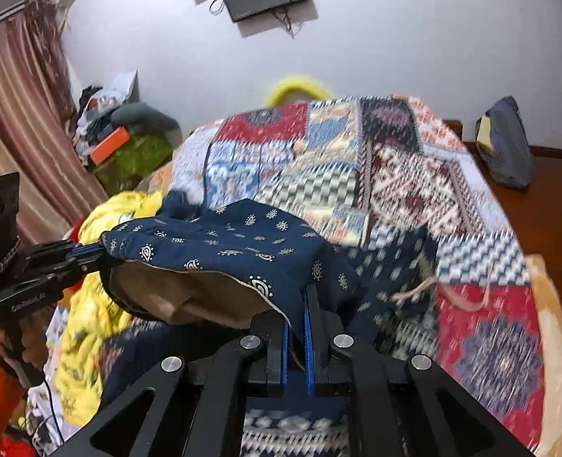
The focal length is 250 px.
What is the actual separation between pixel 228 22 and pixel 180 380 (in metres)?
1.388

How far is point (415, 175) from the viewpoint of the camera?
1.339 ft

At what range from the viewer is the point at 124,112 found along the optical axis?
112.7 cm

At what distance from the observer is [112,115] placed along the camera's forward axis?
110.8 cm

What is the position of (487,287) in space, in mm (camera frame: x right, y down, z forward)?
(242, 69, 213)

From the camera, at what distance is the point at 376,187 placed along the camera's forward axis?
410 millimetres

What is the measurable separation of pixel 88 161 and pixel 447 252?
1.765m

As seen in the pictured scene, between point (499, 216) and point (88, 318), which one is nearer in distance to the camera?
point (499, 216)

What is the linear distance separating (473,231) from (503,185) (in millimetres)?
1009

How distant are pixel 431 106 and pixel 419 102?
2.142 ft

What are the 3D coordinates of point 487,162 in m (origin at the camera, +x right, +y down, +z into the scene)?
(1.034, -0.340, 0.909)

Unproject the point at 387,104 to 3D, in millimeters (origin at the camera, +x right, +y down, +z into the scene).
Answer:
(265, -314, 533)

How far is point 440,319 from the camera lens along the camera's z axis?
0.215 meters

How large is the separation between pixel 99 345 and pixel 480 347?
64.5cm

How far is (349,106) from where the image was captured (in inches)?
21.82

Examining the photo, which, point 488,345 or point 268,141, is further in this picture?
point 268,141

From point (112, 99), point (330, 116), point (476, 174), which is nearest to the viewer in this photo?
point (476, 174)

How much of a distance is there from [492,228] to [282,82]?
117.6 cm

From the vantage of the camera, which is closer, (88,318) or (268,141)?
(88,318)

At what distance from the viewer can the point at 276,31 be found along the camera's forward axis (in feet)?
3.029

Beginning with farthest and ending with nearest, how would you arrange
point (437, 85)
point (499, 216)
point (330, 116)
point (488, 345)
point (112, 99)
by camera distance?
point (112, 99)
point (437, 85)
point (330, 116)
point (499, 216)
point (488, 345)

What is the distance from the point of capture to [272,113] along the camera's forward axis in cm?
64.0

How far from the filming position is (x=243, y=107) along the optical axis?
4.219ft
